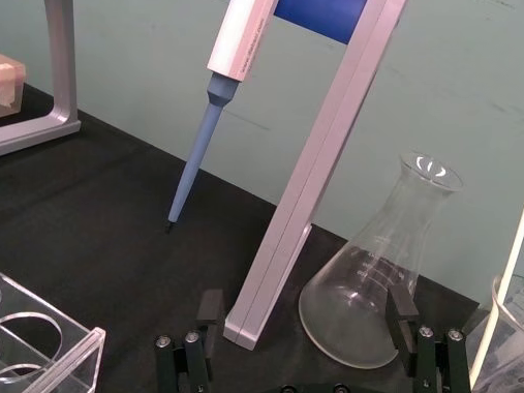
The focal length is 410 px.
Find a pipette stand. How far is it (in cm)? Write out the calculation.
Position in the image: (284, 238)
Edges: (311, 132), (344, 147)
Span in pixels = sqrt((344 - 311)^2 + (147 - 132)^2) = 36 px
Physical span: about 2.2 cm
Distance = focal length * physical span / span in pixels = 410 * 2.2 / 36 = 25.1 cm
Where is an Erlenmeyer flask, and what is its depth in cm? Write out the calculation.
Position in the image: (344, 298)
Edges: (335, 359), (415, 152)
Span in pixels = sqrt((415 - 335)^2 + (359 - 152)^2) = 222 px
Physical span: about 15.4 cm
Distance = focal length * physical span / span in pixels = 410 * 15.4 / 222 = 28.4 cm
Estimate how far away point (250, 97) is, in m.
0.694
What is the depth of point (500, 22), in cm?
53.7
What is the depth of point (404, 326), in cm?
15.7
